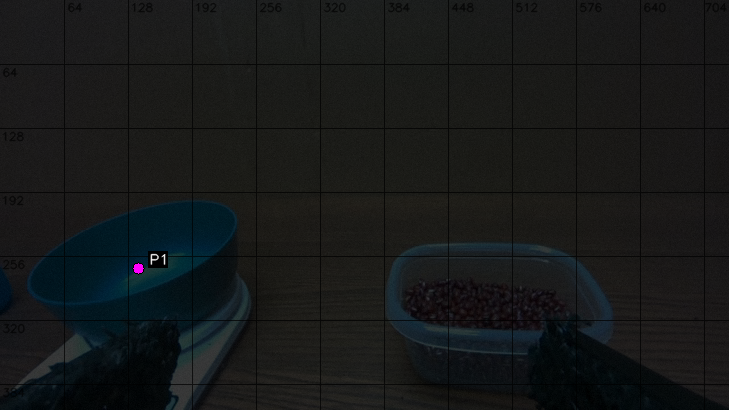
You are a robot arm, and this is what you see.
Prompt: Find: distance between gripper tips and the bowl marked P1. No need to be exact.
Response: 382 mm

